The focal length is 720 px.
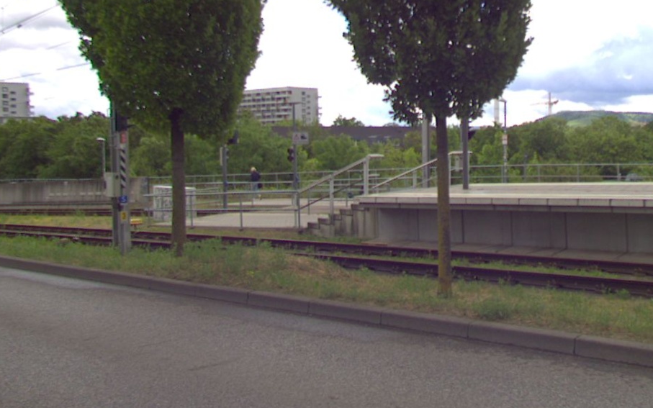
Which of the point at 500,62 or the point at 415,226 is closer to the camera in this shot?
the point at 500,62

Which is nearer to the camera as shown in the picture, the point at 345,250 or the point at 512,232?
the point at 512,232

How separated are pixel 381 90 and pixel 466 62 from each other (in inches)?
62.4

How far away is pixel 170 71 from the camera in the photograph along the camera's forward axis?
11251 millimetres

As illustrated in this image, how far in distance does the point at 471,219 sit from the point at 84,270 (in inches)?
299

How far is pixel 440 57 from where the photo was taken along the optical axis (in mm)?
7545

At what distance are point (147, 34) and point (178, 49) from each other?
49 centimetres

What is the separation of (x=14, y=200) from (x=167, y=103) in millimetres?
39397

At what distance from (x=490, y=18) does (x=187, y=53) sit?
5.37 metres

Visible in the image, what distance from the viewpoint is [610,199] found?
11.9m

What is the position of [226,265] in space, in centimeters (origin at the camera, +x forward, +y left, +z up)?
(944, 124, -76)

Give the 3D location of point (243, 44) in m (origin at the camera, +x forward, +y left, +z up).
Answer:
(11.81, 1.33, 2.54)

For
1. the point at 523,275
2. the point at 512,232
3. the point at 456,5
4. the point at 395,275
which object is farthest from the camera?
the point at 512,232

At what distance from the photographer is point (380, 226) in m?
16.7

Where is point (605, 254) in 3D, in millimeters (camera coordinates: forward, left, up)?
(12437, -4979, -883)

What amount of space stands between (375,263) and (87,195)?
31295 millimetres

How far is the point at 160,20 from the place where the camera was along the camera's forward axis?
1096cm

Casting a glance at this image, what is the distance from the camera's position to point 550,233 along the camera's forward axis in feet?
44.6

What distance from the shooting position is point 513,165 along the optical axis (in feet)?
94.4

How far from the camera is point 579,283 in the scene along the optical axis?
1013cm

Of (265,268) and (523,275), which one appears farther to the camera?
(523,275)

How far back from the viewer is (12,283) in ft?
35.6

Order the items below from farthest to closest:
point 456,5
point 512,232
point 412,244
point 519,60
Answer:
point 412,244 > point 512,232 > point 519,60 > point 456,5
